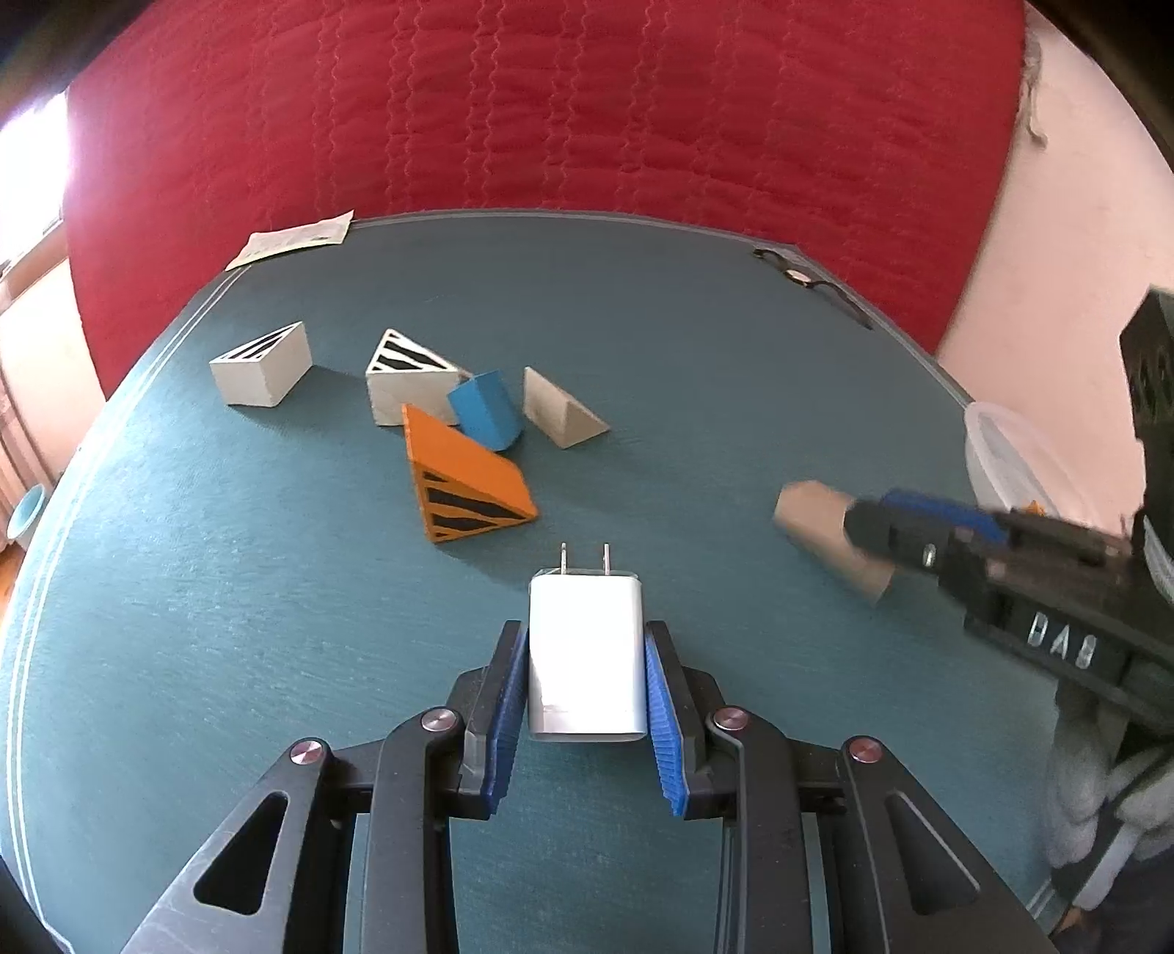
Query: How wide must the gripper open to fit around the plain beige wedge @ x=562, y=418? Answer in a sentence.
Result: To grasp the plain beige wedge @ x=562, y=418, the gripper must open about 3.8 cm.
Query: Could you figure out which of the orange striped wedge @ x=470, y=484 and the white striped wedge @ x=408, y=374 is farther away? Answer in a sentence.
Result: When the orange striped wedge @ x=470, y=484 and the white striped wedge @ x=408, y=374 are compared by camera distance, the farther is the white striped wedge.
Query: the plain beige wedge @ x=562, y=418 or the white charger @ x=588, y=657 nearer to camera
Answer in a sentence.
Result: Looking at the plain beige wedge @ x=562, y=418 and the white charger @ x=588, y=657, what sits nearer the lens is the white charger.
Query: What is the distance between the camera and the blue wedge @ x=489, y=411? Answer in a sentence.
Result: Along the camera's viewing axis, the blue wedge @ x=489, y=411 is 17.0 cm out.
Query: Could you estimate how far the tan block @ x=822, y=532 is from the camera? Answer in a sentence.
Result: The estimated depth of the tan block @ x=822, y=532 from the camera is 16.3 cm.
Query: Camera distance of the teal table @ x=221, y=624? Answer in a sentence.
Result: Measured from the camera, the teal table @ x=221, y=624 is 12.0 cm away.
